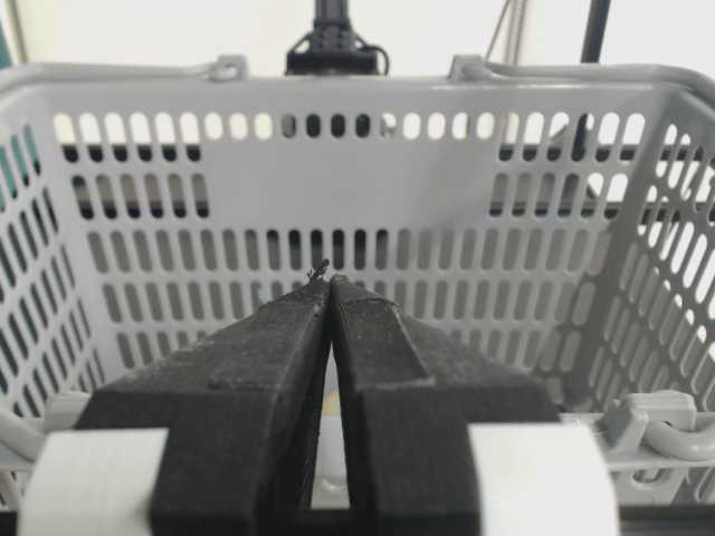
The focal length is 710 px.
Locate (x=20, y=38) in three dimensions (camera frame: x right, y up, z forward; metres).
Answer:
(-0.599, 0.417, 1.308)

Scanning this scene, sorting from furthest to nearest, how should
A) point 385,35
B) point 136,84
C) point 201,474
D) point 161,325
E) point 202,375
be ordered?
point 385,35
point 161,325
point 136,84
point 202,375
point 201,474

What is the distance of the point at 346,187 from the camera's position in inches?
19.22

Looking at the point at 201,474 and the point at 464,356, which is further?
the point at 464,356

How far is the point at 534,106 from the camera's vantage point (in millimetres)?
449

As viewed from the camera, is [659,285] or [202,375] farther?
[659,285]

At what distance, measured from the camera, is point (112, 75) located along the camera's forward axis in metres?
0.437

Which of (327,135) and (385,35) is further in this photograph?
(385,35)

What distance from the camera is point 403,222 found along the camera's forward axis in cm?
50.3

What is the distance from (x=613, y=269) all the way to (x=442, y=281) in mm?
123

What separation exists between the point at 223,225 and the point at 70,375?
0.484 feet

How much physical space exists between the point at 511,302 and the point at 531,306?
0.017 m

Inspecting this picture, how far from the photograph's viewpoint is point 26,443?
0.632ft

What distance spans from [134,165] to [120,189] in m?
0.021

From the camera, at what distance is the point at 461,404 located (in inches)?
3.26

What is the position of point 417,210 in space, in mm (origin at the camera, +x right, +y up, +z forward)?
(51, 37, 497)

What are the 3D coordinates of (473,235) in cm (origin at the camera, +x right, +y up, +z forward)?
(9.4, 2.1, 52.1)

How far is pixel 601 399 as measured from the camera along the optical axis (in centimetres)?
52.0

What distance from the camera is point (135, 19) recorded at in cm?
129.7

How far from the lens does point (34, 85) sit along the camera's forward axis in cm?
43.5

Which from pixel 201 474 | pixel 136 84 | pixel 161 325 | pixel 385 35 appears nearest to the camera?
pixel 201 474

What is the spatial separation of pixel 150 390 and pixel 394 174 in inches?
15.99

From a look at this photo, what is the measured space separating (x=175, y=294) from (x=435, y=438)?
48.6cm
